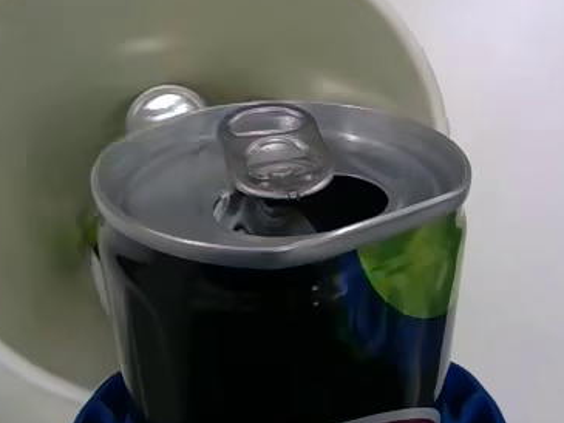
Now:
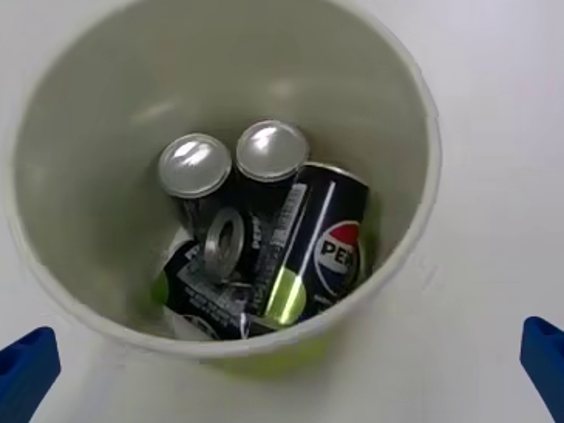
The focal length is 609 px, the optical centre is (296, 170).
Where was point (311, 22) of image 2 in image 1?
[346, 17]
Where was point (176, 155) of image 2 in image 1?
[149, 106]
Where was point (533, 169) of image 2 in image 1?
[527, 228]
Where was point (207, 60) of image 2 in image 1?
[217, 13]
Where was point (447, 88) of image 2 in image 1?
[470, 110]
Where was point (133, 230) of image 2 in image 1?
[82, 164]
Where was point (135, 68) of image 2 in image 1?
out of view
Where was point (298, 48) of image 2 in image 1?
[323, 38]
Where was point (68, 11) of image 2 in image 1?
out of view
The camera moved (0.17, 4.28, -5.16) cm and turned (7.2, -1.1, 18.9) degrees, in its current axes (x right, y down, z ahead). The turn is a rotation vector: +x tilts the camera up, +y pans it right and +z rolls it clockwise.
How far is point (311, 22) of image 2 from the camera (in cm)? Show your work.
In image 1: (346, 17)
Lens distortion: small
Without the rotation = (346, 17) rotated by (-7.2, 1.1, -18.9) degrees = (317, 85)
Disparity in y = 85 - 22 = 63 px
Pixels from centre = 85 - 170 = -85 px
Depth = (focal length * move down - pixels from centre * move ahead) / disparity = (609 * 4.28 - (-85) * (-5.16)) / 63 = (2606.52 - 438.6) / 63 = 2167.92 / 63 = 34.4 cm
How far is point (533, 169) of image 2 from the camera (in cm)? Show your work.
In image 1: (527, 228)
Lens distortion: small
Without the rotation = (527, 228) rotated by (-7.2, 1.1, -18.9) degrees = (562, 224)
Disparity in y = 224 - 169 = 55 px
Pixels from centre = 224 - 170 = 54 px
Depth = (focal length * move down - pixels from centre * move ahead) / disparity = (609 * 4.28 - 54 * (-5.16)) / 55 = (2606.52 - (-278.64)) / 55 = 2885.16 / 55 = 52.5 cm
